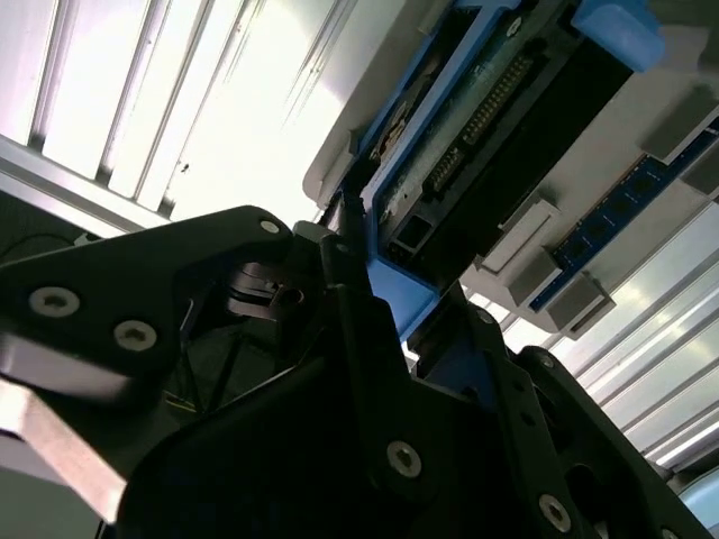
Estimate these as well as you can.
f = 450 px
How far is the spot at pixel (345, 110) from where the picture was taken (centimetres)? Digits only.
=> 24.3
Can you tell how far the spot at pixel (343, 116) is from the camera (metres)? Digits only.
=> 0.245
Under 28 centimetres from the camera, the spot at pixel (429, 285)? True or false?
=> True.
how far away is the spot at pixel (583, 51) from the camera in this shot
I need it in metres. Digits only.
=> 0.088
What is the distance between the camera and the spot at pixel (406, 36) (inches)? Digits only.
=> 8.8
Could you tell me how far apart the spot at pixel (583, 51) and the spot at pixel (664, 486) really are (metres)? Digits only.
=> 0.088
